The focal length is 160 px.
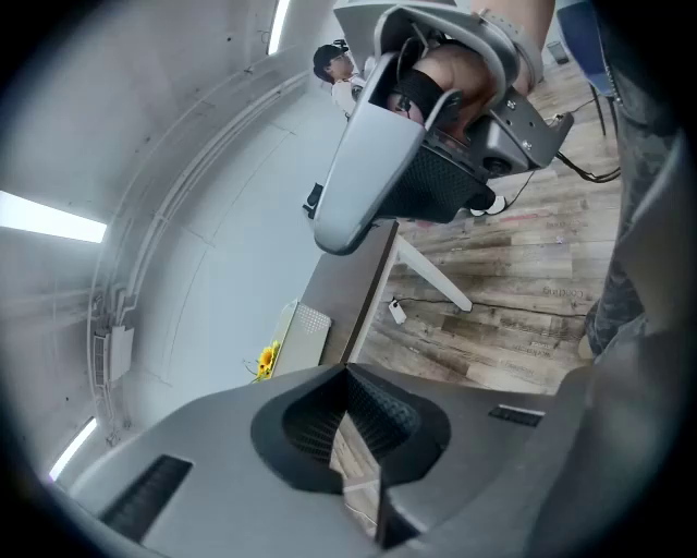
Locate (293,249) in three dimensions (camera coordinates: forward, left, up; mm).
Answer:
(2357, 850, 445)

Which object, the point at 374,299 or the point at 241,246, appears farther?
the point at 241,246

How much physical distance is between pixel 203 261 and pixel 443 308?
111.33 inches

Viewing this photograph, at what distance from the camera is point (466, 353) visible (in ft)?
2.294

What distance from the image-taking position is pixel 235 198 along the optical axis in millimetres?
1964

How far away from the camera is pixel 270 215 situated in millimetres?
2188

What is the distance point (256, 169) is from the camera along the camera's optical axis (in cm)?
203.5

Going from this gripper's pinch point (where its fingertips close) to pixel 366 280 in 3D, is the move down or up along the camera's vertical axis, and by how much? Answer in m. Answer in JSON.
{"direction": "up", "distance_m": 0.048}

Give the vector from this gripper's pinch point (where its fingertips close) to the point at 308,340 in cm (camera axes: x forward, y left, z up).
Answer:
(36.5, 13.5, -13.5)

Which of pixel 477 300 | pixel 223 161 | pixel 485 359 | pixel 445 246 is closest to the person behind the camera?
pixel 485 359

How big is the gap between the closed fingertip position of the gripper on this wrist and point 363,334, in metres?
0.349

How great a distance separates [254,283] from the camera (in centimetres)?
215.7

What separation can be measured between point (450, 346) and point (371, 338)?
2.341 ft

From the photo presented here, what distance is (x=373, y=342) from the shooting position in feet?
4.426

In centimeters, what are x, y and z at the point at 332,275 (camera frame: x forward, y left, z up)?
(75.5, 8.2, 1.7)

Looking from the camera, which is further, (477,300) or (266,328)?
(266,328)

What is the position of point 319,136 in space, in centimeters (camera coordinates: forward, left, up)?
(238.3, 55.3, 255.0)

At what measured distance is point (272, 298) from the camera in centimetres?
227.3

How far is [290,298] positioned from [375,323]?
1.466 m

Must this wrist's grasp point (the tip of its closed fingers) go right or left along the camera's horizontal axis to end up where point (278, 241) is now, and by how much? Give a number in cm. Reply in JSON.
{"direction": "left", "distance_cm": 106.4}

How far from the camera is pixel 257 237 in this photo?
7.007 ft

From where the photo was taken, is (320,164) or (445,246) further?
(320,164)

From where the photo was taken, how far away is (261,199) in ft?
6.946

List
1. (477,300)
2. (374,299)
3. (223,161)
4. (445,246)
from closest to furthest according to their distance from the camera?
(374,299) < (477,300) < (445,246) < (223,161)

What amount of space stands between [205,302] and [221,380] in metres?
1.282

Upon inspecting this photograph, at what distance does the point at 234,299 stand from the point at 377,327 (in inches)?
78.70

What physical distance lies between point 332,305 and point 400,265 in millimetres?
1084
